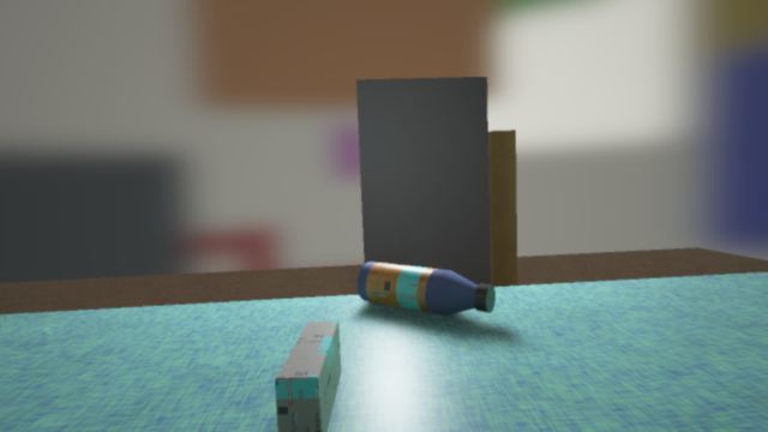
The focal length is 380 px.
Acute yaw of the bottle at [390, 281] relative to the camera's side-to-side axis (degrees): 35
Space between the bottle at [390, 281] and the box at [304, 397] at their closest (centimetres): 14.2
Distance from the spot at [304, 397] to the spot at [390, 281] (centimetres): 24.2
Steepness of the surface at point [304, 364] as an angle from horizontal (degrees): 0
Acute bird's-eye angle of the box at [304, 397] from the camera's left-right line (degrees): 90
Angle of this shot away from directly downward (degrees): 85
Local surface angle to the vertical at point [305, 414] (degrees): 0
